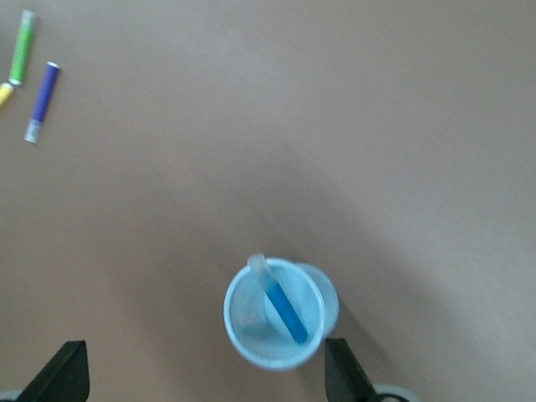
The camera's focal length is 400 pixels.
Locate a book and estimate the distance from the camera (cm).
I can't spot any book.
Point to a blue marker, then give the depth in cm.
column 285, row 306, 37.1 centimetres
